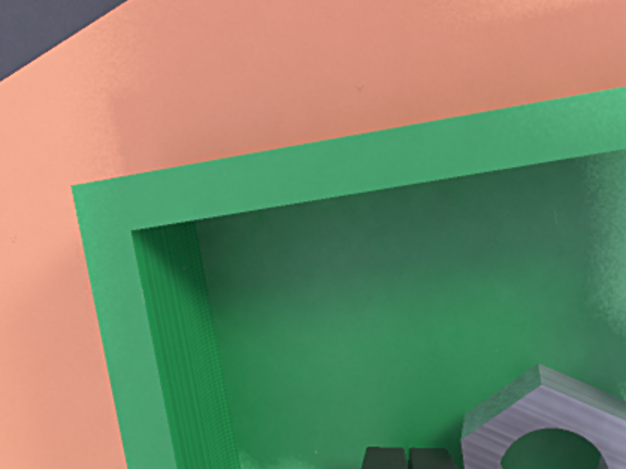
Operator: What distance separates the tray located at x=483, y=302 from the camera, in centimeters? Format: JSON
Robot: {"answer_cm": 14.2}
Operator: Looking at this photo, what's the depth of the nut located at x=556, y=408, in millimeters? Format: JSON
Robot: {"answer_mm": 128}
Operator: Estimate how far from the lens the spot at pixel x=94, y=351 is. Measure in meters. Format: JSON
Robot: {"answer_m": 0.161}
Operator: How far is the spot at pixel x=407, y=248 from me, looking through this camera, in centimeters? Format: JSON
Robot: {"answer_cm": 14.4}
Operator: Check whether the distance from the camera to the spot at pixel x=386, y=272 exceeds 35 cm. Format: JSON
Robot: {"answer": false}
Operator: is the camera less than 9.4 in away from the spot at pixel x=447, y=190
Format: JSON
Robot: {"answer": true}
